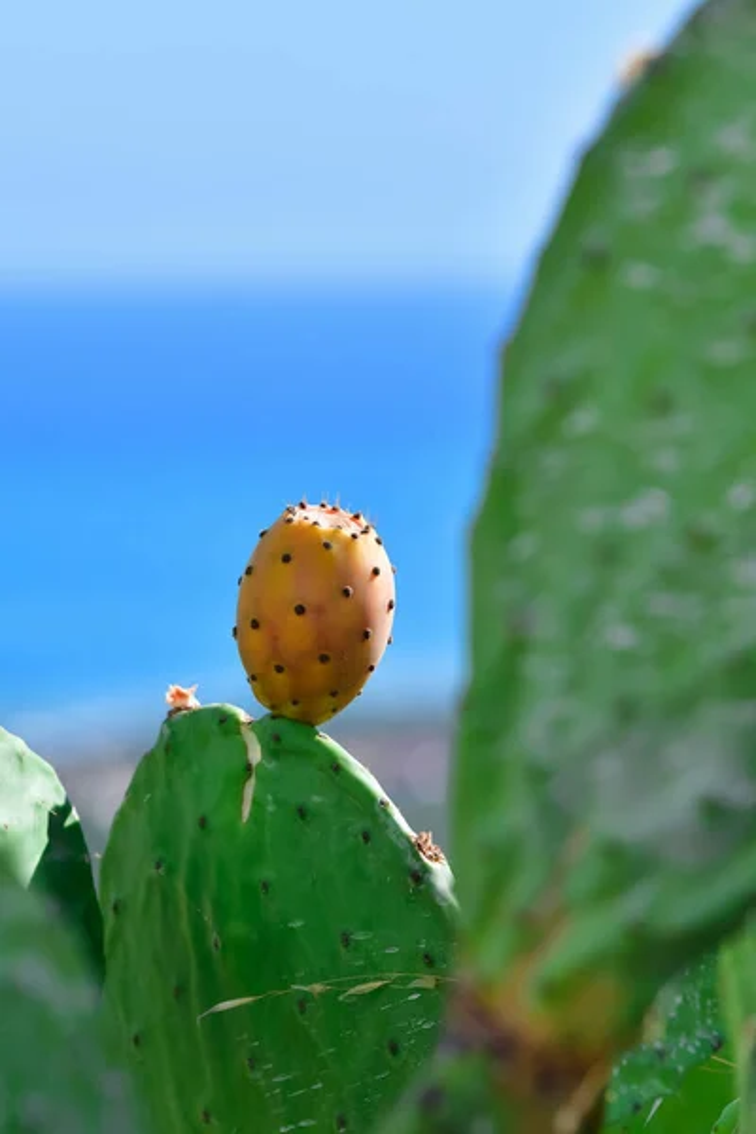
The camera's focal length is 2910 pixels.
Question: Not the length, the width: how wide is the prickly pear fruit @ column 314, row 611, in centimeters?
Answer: Around 5.4 centimeters across.

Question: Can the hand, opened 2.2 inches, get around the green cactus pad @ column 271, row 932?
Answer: No.

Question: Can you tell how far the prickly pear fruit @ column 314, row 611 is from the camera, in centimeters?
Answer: Maybe 99.9 centimeters.

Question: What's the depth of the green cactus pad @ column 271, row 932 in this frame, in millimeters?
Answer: Roughly 972 millimeters from the viewpoint.

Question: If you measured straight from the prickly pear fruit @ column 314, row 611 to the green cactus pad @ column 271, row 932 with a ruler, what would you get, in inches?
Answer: About 4.4 inches, straight-line.

